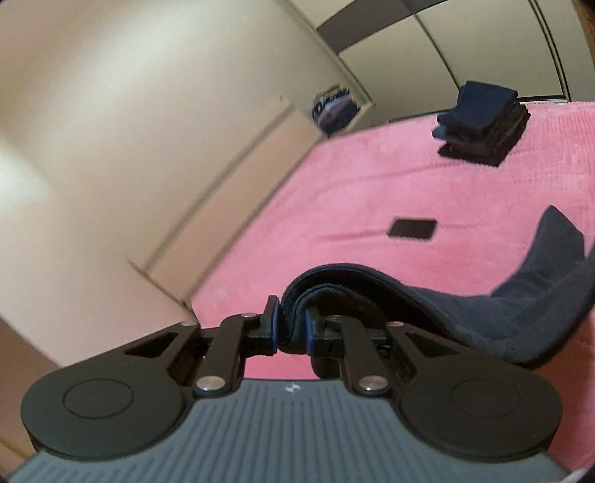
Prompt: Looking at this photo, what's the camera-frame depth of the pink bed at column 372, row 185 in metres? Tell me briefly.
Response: Roughly 1.18 m.

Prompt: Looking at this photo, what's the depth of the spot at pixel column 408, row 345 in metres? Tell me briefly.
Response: Roughly 0.08 m.

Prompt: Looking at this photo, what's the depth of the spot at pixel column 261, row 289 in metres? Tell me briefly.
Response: Roughly 1.23 m.

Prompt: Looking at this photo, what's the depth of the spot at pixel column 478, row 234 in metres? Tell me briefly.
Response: Roughly 0.65 m.

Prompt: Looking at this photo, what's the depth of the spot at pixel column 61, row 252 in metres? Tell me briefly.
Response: Roughly 1.02 m.

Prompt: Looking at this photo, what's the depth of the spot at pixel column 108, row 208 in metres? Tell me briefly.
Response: Roughly 1.28 m.

